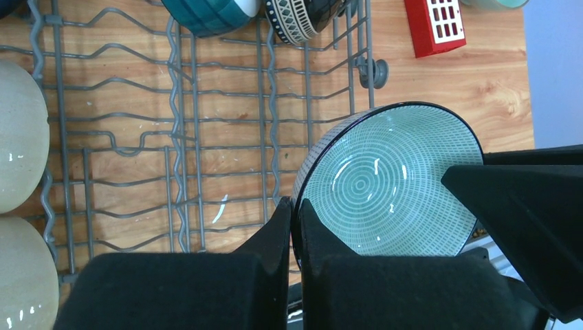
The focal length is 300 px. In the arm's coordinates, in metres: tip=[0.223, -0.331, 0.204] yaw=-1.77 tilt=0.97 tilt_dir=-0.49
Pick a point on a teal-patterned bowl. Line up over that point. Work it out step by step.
Teal-patterned bowl: pixel (379, 161)
Spot straight below the gripper: (229, 189)
Error right in the image ≈ 0.051 m
Error up in the image ≈ 0.025 m
Image right, in the arm's axes = (cos(yaw), sin(yaw)) = (cos(-1.77), sin(-1.77)) = (-0.198, -0.980)
Image up, in the arm's axes = (-sin(yaw), cos(yaw)) = (0.980, -0.198)
Move = error right · image right + error up · image up = 0.051 · (-0.198, -0.980) + 0.025 · (0.980, -0.198) = (0.014, -0.055) m
Target = tip + move = (0.223, -0.331) + (0.014, -0.055) = (0.237, -0.386) m
Length of the move = √(0.014² + (-0.055)²) = 0.057 m
Already lined up (within 0.02 m)? 0.057 ≥ 0.02, so no
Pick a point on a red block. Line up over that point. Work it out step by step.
Red block: pixel (434, 15)
Spot straight below the gripper: (229, 189)
Error right in the image ≈ 0.249 m
Error up in the image ≈ 0.230 m
Image right, in the arm's axes = (cos(yaw), sin(yaw)) = (cos(-1.77), sin(-1.77)) = (-0.198, -0.980)
Image up, in the arm's axes = (-sin(yaw), cos(yaw)) = (0.980, -0.198)
Move = error right · image right + error up · image up = 0.249 · (-0.198, -0.980) + 0.230 · (0.980, -0.198) = (0.176, -0.290) m
Target = tip + move = (0.223, -0.331) + (0.176, -0.290) = (0.399, -0.621) m
Length of the move = √(0.176² + (-0.290)²) = 0.339 m
Already lined up (within 0.02 m)? 0.339 ≥ 0.02, so no
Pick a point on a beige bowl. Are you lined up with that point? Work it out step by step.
Beige bowl: pixel (23, 106)
Spot straight below the gripper: (229, 189)
Error right in the image ≈ -0.152 m
Error up in the image ≈ 0.057 m
Image right, in the arm's axes = (cos(yaw), sin(yaw)) = (cos(-1.77), sin(-1.77)) = (-0.198, -0.980)
Image up, in the arm's axes = (-sin(yaw), cos(yaw)) = (0.980, -0.198)
Move = error right · image right + error up · image up = -0.152 · (-0.198, -0.980) + 0.057 · (0.980, -0.198) = (0.086, 0.138) m
Target = tip + move = (0.223, -0.331) + (0.086, 0.138) = (0.309, -0.193) m
Length of the move = √(0.086² + 0.138²) = 0.163 m
Lined up (within 0.02 m)? 0.163 ≥ 0.02, so no
